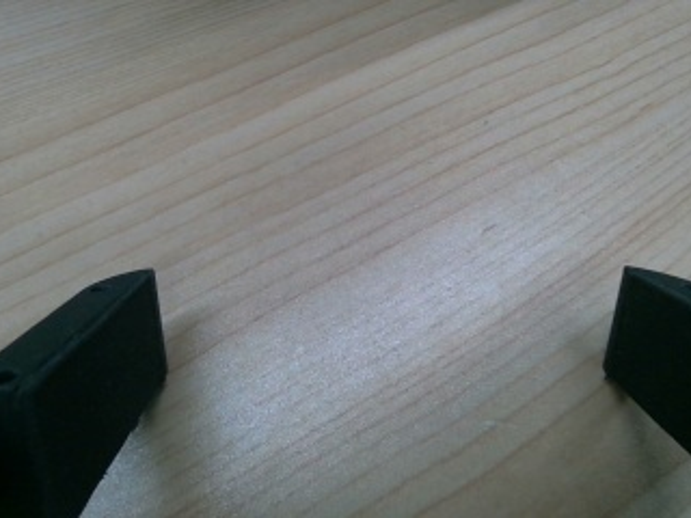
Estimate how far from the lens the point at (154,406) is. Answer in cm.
8.8 cm from the camera.

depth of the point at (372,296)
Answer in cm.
Somewhere near 10.0 cm.

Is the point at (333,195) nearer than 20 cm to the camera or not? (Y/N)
Y

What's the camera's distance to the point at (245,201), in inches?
About 4.4 in from the camera.

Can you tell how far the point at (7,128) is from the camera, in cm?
The point at (7,128) sits about 11.9 cm away.

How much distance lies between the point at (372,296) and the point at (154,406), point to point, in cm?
Best guess: 4.9 cm.

